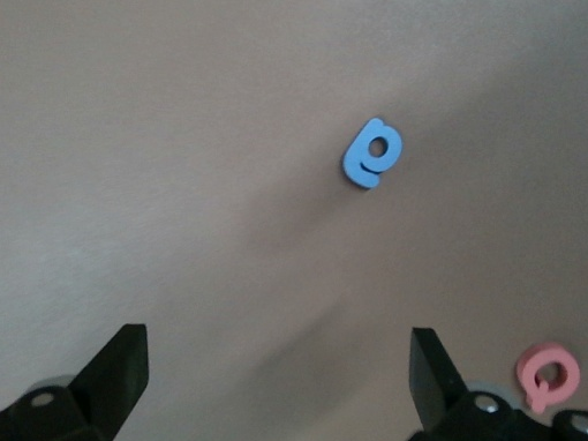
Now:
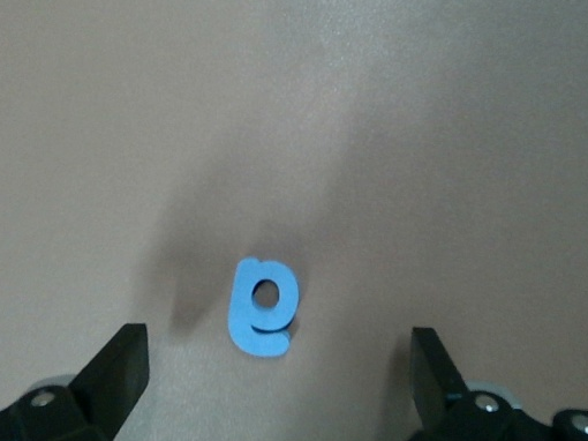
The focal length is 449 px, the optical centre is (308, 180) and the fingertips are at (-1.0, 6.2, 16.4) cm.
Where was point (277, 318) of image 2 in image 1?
[379, 164]
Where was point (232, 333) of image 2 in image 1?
[348, 160]
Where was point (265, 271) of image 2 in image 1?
[385, 132]
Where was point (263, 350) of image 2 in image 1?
[361, 180]
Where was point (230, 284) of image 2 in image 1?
[359, 131]
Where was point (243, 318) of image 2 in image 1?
[359, 154]
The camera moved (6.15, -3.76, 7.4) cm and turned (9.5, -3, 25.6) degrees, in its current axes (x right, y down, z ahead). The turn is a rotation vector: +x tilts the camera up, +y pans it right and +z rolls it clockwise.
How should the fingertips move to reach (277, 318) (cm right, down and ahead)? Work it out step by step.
Match in image 1: (379, 164)
Lens distortion: small
Corrected for the turn = (379, 164) rotated by (-9.5, 3, -25.6) degrees = (405, 202)
Shift in x = 405 - 277 = 128 px
Pixels from centre = 405 - 308 = 97 px
Depth = (focal length × move right - pixels from centre × move ahead) / shift = (449 × 6.15 - 97 × 7.4) / 128 = (2761.35 - 717.8) / 128 = 2043.55 / 128 = 16.0 cm
Right of the camera = (x - centre x) × depth / focal length = (277 - 308) × 16.0 / 449 = -1.1 cm
Down from the camera = (y - centre y) × depth / focal length = (318 - 180) × 16.0 / 449 = 4.9 cm
Offset = (right, down, depth) - fingertips = (-1.1, 4.9, 16.0) - (-1.0, 6.2, 16.4) = (-0.1, -1.3, -0.4) cm
Between the fingers? maybe
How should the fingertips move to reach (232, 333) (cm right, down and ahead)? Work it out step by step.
Match in image 1: (348, 160)
Lens distortion: small
Corrected for the turn = (348, 160) rotated by (-9.5, 3, -25.6) degrees = (375, 212)
Shift in x = 375 - 232 = 143 px
Pixels from centre = 375 - 308 = 67 px
Depth = (focal length × move right - pixels from centre × move ahead) / shift = (449 × 6.15 - 67 × 7.4) / 143 = (2761.35 - 495.8) / 143 = 2265.55 / 143 = 15.8 cm
Right of the camera = (x - centre x) × depth / focal length = (232 - 308) × 15.8 / 449 = -2.7 cm
Down from the camera = (y - centre y) × depth / focal length = (333 - 180) × 15.8 / 449 = 5.4 cm
Offset = (right, down, depth) - fingertips = (-2.7, 5.4, 15.8) - (-1.0, 6.2, 16.4) = (-1.7, -0.8, -0.6) cm
Between the fingers? yes
